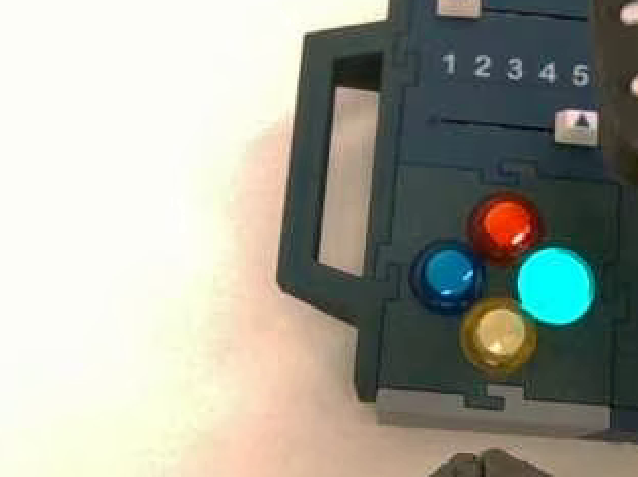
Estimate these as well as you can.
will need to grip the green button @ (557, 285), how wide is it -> About 3.5 cm.
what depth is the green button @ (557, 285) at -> About 37.9 cm.
